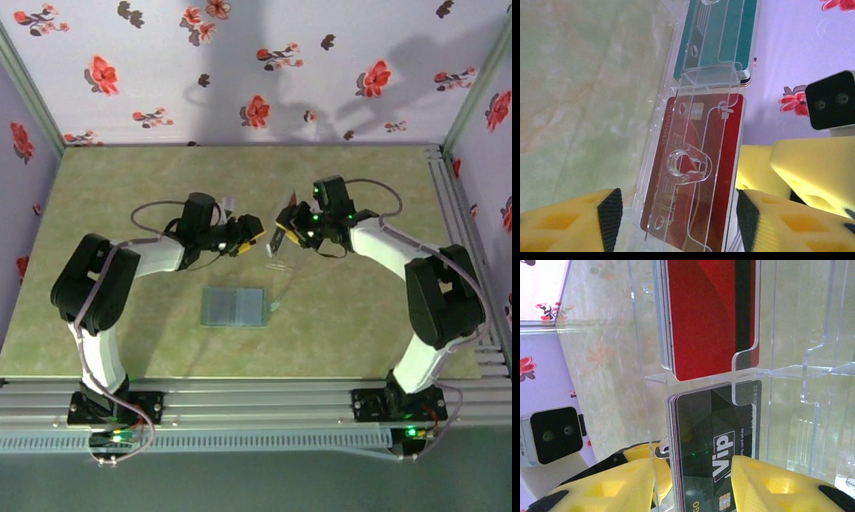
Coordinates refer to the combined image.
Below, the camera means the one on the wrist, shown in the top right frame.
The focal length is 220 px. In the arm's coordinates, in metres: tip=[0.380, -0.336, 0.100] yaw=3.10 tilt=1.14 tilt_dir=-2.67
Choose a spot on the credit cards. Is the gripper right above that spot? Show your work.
Credit cards: at (715, 152)
Going straight down, the gripper lands at: (561, 162)
Gap right in the picture ≈ 0.026 m
Gap up in the picture ≈ 0.011 m
Picture right, in the arm's axes = (cos(yaw), sin(yaw)) = (cos(3.10), sin(3.10)) = (-0.999, 0.042)
Picture up, in the arm's axes = (-sin(yaw), cos(yaw)) = (-0.042, -0.999)
Move = gap right × picture right + gap up × picture up = 0.026 × (-0.999, 0.042) + 0.011 × (-0.042, -0.999) = (-0.026, -0.010) m
Target = tip + move = (0.380, -0.336) + (-0.026, -0.010) = (0.354, -0.346) m
Distance to move = √((-0.026)² + (-0.010)²) = 0.028 m
Lined up (within 0.02 m)? 0.028 ≥ 0.02, so no
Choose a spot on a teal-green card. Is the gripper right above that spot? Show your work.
Teal-green card: at (721, 34)
Going straight down, the gripper lands at: (561, 162)
Gap right in the picture ≈ 0.045 m
Gap up in the picture ≈ 0.077 m
Picture right, in the arm's axes = (cos(yaw), sin(yaw)) = (cos(3.10), sin(3.10)) = (-0.999, 0.042)
Picture up, in the arm's axes = (-sin(yaw), cos(yaw)) = (-0.042, -0.999)
Move = gap right × picture right + gap up × picture up = 0.045 × (-0.999, 0.042) + 0.077 × (-0.042, -0.999) = (-0.048, -0.075) m
Target = tip + move = (0.380, -0.336) + (-0.048, -0.075) = (0.332, -0.411) m
Distance to move = √((-0.048)² + (-0.075)²) = 0.089 m
Lined up (within 0.02 m)? 0.089 ≥ 0.02, so no
